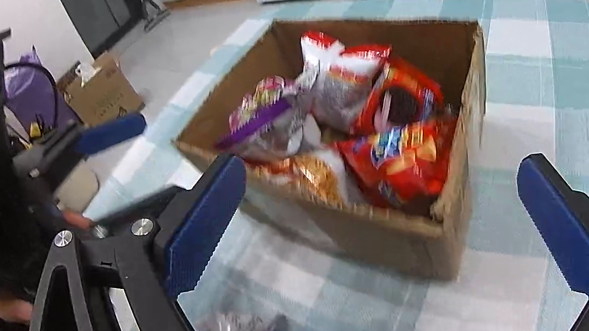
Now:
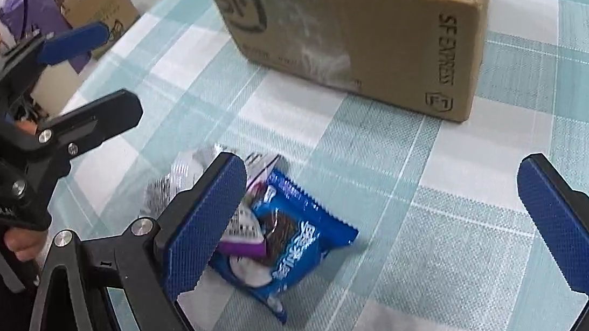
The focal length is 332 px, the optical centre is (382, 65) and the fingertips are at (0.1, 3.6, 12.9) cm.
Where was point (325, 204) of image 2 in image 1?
out of view
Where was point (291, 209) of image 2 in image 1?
out of view
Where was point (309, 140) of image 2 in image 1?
[305, 300]
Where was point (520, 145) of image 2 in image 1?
[512, 297]
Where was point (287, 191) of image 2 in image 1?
out of view
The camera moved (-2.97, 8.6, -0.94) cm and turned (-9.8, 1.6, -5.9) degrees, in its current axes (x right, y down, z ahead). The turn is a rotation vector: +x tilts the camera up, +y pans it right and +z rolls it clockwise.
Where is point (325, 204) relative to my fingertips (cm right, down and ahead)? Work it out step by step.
Same point in image 1: out of view, so can't triangulate
Estimated depth ≈ 21.3 cm
Right of the camera ≈ -3.9 cm
Down from the camera ≈ 9.6 cm
Offset = (right, down, depth) − fingertips = (-3.9, 9.6, 21.3) − (0.1, 3.6, 12.9) = (-4.0, 6.0, 8.4) cm
If I closed now, would that point be between the fingertips? no
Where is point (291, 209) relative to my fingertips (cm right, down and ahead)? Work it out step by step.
Same point in image 1: out of view, so can't triangulate
Estimated depth ≈ 18.8 cm
Right of the camera ≈ -5.7 cm
Down from the camera ≈ 9.0 cm
Offset = (right, down, depth) − fingertips = (-5.7, 9.0, 18.8) − (0.1, 3.6, 12.9) = (-5.8, 5.4, 5.9) cm
If I closed now, would that point be between the fingertips? no
